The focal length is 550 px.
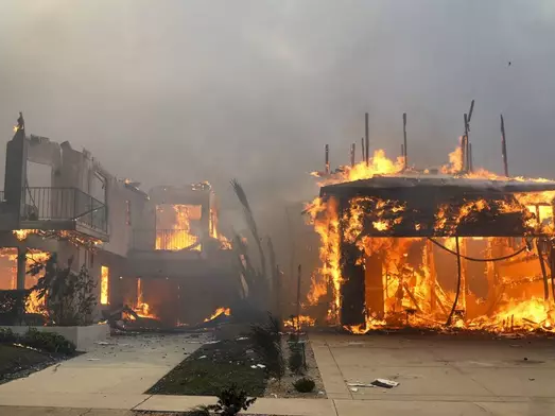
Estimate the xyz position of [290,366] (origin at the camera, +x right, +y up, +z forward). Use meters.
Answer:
(0.22, -2.75, 9.56)

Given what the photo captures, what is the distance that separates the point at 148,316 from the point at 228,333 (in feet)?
36.1

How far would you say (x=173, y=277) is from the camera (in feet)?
89.4

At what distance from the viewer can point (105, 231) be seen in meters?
21.0

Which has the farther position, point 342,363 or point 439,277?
point 439,277

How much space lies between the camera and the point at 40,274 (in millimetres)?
21833

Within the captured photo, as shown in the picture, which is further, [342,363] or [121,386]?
[342,363]

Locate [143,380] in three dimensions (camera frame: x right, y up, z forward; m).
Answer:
(-2.18, -2.81, 8.91)

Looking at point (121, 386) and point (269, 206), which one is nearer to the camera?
point (121, 386)

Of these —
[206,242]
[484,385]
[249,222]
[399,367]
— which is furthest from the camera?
[206,242]

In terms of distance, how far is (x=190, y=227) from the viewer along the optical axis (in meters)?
32.4

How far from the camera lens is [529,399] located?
7.40 metres

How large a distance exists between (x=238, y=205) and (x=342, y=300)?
82.2 feet

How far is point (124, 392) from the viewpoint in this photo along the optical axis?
7871mm

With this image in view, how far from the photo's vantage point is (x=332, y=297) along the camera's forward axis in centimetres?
1765

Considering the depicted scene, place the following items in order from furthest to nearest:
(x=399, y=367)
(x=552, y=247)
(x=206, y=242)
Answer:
(x=206, y=242)
(x=552, y=247)
(x=399, y=367)

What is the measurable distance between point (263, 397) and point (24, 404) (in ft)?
10.1

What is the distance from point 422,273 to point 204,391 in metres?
11.8

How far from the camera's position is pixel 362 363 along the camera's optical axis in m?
10.4

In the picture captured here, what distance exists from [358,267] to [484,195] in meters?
4.18

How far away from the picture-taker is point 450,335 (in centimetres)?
1509

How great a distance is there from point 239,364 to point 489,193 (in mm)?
9583

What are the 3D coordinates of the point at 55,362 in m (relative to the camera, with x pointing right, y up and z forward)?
(-4.55, -3.17, 11.16)
